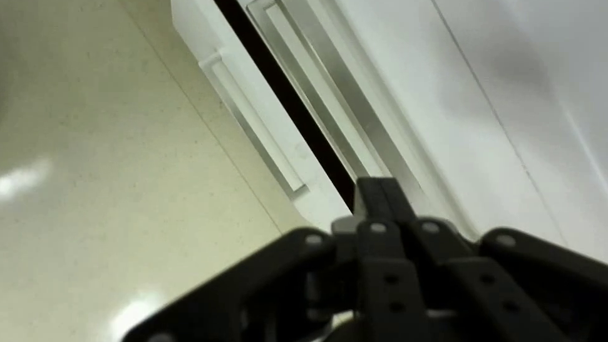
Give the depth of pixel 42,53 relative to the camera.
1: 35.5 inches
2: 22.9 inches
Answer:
1
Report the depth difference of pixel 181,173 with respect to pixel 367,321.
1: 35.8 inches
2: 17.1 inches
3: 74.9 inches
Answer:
1
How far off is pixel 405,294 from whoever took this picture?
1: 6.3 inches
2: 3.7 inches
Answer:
2
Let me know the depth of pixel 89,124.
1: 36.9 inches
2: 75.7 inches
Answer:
1
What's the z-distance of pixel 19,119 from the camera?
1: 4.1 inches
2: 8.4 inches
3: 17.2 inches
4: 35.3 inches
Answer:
4
